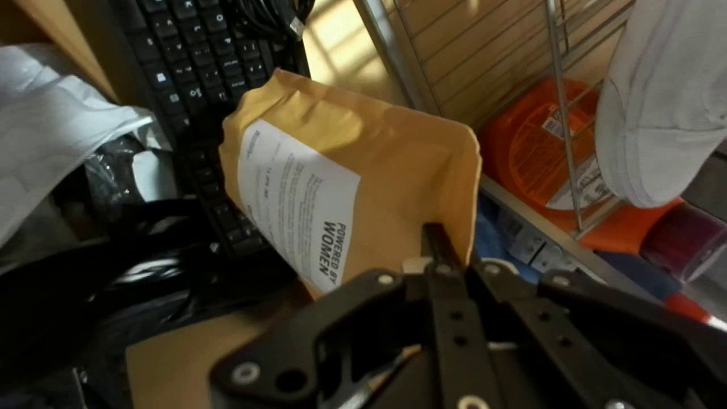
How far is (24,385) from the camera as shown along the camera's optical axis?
0.390 metres

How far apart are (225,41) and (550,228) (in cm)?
34.6

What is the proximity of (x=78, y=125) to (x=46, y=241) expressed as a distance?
0.456 feet

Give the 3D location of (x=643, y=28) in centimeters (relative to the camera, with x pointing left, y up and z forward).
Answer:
(-16.8, 10.8, 25.4)

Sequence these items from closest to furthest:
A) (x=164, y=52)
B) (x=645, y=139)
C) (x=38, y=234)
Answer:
(x=645, y=139) < (x=164, y=52) < (x=38, y=234)

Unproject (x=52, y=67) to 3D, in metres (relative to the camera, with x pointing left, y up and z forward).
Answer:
(0.326, 0.143, 0.432)

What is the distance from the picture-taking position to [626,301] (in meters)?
0.110

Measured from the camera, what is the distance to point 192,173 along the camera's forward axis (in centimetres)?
40.3

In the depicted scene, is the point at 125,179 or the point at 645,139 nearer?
the point at 645,139

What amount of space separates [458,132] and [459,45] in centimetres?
36.8

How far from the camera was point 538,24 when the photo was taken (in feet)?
1.690

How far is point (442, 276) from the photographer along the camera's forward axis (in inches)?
4.85

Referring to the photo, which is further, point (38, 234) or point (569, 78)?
point (569, 78)

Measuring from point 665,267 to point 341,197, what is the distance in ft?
1.298

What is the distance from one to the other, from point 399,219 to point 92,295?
366 millimetres

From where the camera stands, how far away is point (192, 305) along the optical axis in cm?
47.3

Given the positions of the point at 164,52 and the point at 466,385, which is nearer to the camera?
the point at 466,385

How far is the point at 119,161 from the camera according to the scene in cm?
45.0

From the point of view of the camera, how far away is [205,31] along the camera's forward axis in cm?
34.2

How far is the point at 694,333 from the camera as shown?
0.097 m

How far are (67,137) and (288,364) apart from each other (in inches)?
16.36

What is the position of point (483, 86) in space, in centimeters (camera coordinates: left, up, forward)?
(-14.8, 15.2, 53.0)

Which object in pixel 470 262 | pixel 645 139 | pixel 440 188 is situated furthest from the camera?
pixel 645 139
